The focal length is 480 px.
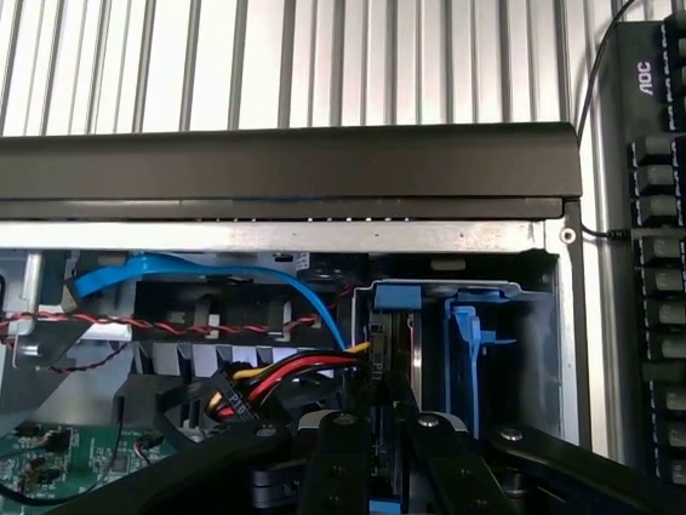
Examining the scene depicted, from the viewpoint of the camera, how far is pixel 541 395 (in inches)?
7.41

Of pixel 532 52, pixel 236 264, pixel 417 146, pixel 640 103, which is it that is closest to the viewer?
pixel 417 146

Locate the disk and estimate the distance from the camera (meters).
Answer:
(389, 361), 0.173 meters

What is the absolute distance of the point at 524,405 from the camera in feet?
0.671

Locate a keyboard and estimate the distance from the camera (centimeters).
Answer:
(680, 252), 28.4 centimeters

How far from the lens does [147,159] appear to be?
0.575 ft

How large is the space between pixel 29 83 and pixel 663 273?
49.7 cm

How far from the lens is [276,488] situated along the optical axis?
10.0cm

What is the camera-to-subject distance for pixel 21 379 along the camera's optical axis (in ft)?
0.843

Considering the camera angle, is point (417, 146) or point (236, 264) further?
point (236, 264)

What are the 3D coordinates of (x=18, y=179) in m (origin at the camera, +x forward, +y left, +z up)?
(0.181, 0.125, 0.030)

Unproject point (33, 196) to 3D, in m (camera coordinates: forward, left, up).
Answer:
(0.179, 0.118, 0.023)

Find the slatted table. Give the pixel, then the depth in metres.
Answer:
(316, 33), 0.378 metres

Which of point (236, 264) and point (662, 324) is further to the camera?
point (662, 324)

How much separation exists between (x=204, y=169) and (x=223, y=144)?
0.038 ft

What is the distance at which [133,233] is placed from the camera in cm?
17.3

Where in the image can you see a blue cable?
(194, 269)

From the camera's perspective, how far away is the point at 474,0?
0.368 metres

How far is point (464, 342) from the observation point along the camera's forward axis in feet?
0.628

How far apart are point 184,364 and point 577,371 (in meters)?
0.179

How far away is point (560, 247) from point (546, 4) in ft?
0.962
